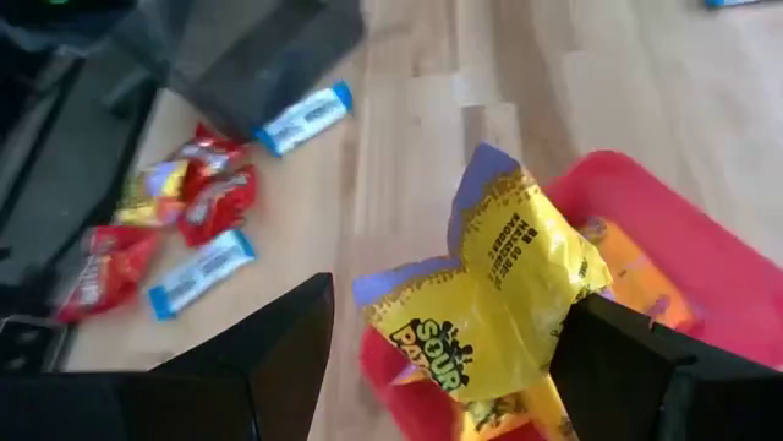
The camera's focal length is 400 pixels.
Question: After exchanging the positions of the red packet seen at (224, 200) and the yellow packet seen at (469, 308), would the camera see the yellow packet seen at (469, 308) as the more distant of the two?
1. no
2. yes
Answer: 2. yes

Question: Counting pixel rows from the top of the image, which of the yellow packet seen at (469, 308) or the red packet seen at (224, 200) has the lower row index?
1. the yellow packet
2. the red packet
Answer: 2. the red packet

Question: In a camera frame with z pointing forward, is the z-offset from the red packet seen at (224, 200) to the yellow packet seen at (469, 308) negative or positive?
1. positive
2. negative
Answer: 2. negative

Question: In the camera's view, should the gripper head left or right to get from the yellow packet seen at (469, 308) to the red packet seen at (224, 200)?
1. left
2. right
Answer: 1. left

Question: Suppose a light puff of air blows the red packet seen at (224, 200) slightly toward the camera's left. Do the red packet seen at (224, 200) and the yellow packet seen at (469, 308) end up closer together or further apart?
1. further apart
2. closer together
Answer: 1. further apart

